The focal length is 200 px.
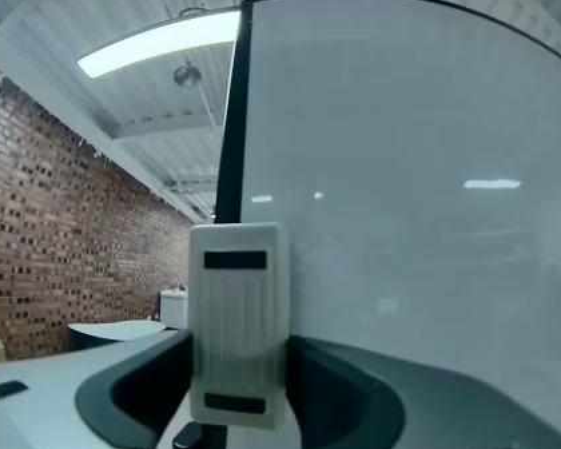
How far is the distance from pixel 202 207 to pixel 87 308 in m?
3.146

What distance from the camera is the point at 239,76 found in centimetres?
16.1

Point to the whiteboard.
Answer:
[442,225]

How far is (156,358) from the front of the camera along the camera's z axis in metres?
0.055

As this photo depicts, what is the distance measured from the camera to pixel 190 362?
0.264 feet

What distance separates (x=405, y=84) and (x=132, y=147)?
311.7cm

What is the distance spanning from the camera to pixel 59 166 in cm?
110.2

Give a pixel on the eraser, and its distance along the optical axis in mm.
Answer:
[239, 325], 87 mm

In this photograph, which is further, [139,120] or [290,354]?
[139,120]

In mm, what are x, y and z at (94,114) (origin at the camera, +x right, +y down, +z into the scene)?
(-2046, -1302, 1502)

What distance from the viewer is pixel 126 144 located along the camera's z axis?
2.048 metres

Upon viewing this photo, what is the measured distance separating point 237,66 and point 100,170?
2499 millimetres

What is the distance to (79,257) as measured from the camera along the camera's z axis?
1375mm

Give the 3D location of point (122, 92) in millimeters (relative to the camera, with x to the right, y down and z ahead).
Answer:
(-1545, -1387, 1431)

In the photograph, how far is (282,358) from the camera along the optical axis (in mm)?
86

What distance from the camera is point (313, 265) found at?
136 millimetres

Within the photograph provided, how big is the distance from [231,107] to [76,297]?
94.78 inches

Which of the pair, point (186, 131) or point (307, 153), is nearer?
point (307, 153)
